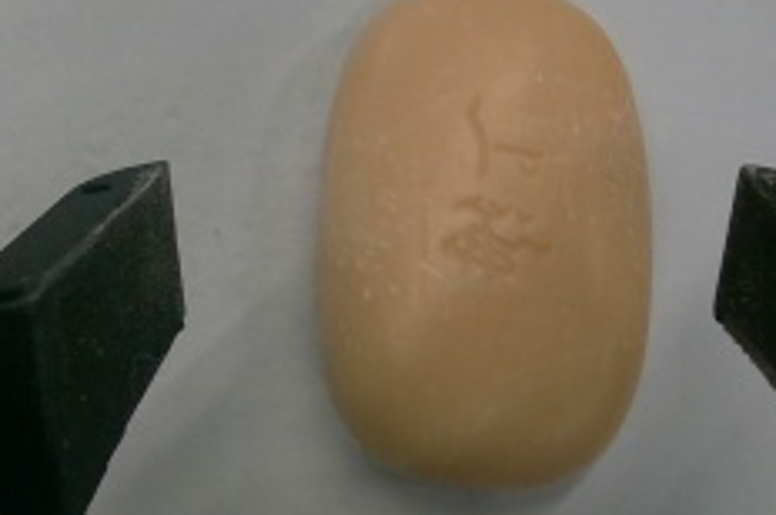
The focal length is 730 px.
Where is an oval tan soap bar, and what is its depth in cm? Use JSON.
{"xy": [486, 209], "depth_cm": 11.9}
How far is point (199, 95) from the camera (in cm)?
14.9
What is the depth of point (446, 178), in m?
0.121
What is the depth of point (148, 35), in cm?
15.2
